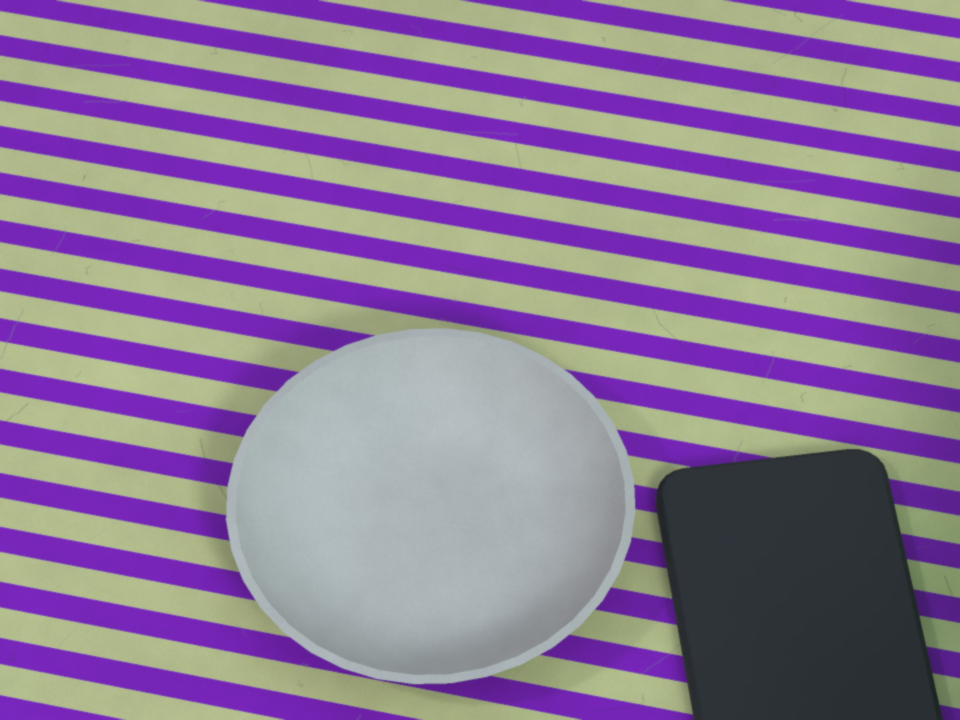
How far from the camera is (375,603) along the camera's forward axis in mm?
983

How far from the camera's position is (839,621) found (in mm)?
973

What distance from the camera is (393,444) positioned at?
1.013 meters

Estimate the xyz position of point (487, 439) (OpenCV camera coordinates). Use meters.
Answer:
(0.002, 0.025, 1.013)

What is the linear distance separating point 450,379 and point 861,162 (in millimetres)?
169

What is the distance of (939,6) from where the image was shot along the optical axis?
1111 mm

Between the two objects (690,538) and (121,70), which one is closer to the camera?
(690,538)

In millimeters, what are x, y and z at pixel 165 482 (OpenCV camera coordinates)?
(-101, 39, 1012)

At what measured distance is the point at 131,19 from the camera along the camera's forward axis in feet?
3.652

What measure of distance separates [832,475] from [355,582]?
15.5 centimetres

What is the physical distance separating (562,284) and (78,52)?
0.195 metres

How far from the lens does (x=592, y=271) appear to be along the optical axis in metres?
1.053

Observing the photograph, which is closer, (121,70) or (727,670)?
(727,670)

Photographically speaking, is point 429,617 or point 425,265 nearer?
point 429,617

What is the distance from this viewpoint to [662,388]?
1.028 m

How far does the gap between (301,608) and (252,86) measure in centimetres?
21.3

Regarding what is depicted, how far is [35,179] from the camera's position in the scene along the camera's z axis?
1.077 meters
